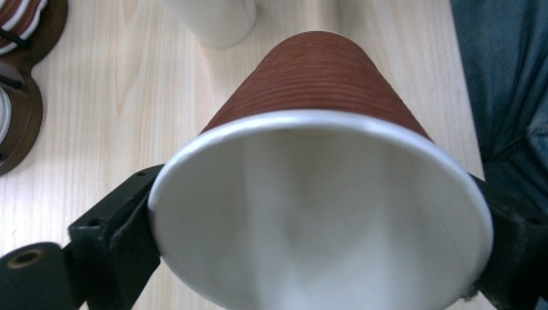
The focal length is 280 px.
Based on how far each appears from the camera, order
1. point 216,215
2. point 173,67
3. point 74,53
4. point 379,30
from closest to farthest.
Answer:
point 216,215
point 379,30
point 173,67
point 74,53

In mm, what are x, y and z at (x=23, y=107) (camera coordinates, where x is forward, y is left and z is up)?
(240, 216, 41)

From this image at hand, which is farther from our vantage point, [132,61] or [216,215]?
[132,61]

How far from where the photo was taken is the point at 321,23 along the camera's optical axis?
0.684 ft

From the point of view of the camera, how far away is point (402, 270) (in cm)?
7.5

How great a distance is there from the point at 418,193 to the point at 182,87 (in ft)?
0.649

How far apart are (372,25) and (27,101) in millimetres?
292

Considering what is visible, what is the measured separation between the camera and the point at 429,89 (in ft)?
0.605

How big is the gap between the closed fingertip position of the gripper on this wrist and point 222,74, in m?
0.136

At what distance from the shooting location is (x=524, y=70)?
230mm

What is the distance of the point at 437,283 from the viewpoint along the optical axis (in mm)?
67

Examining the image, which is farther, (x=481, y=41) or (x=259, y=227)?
(x=481, y=41)

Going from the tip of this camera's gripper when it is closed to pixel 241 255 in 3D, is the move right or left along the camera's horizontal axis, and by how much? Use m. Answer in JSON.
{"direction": "left", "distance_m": 0.020}

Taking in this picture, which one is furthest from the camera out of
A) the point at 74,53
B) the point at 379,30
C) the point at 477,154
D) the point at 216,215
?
the point at 74,53

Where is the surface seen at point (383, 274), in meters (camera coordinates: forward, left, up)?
(0.078, -0.031, -0.033)

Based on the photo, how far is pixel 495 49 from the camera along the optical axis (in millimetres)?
237

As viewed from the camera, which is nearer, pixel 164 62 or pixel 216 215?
pixel 216 215

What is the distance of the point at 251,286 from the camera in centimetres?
8.3

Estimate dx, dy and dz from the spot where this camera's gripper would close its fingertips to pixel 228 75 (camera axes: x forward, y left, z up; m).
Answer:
(0.104, 0.045, 0.069)

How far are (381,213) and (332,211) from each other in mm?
16

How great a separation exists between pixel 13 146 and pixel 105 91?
90 millimetres

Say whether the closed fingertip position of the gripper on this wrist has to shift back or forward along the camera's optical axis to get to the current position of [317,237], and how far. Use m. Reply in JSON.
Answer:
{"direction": "back", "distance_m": 0.022}

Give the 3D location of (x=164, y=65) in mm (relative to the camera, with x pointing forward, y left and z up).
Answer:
(231, 90, 75)

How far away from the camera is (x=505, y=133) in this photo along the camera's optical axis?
24.4 centimetres

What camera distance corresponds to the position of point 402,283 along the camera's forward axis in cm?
7.4

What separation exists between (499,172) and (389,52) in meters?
0.157

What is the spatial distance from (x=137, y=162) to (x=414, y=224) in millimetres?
206
